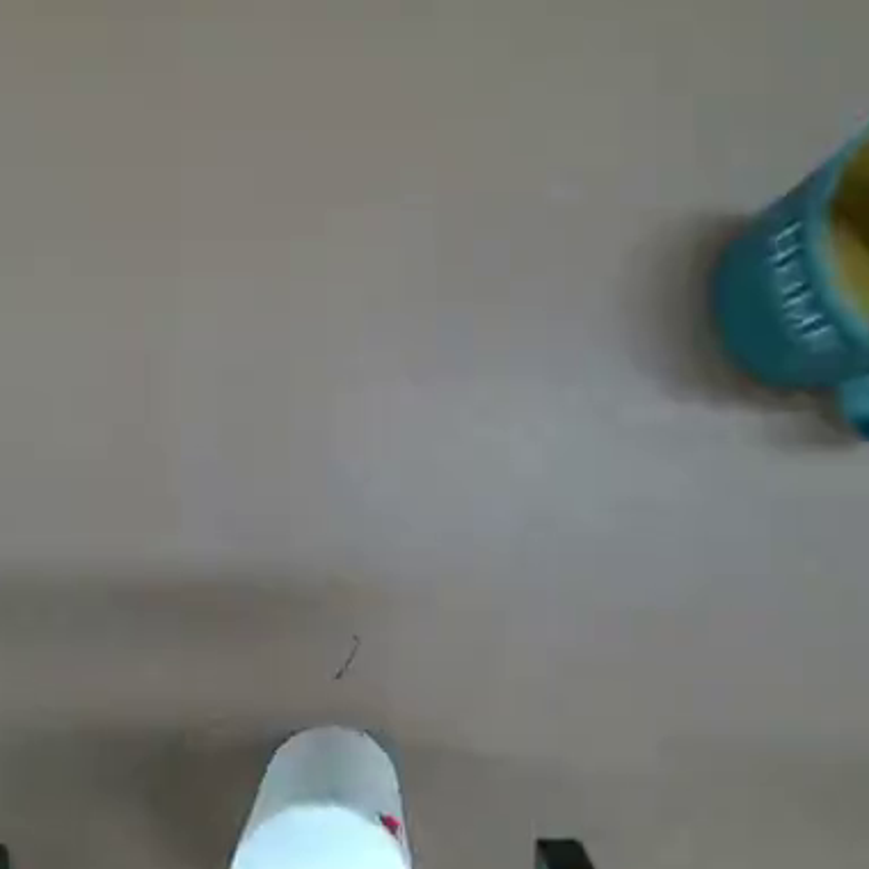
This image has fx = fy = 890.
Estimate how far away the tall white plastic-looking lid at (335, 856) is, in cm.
28.0
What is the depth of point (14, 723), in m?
0.389
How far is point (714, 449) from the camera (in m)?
0.374
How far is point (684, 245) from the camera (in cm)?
37.3
